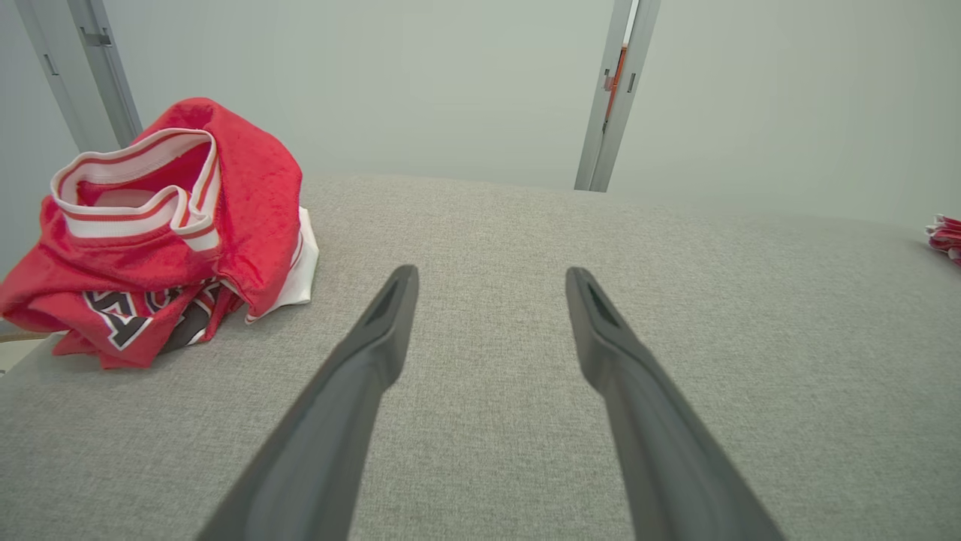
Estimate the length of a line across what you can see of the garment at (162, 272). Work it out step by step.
Real size: about 13.4 cm
Edges: (113, 152), (191, 343)
Size in pixels = sqrt((191 - 113)^2 + (343 - 152)^2) = 206 px
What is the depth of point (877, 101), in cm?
70.3
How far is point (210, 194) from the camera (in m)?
0.22
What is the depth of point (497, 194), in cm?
46.2
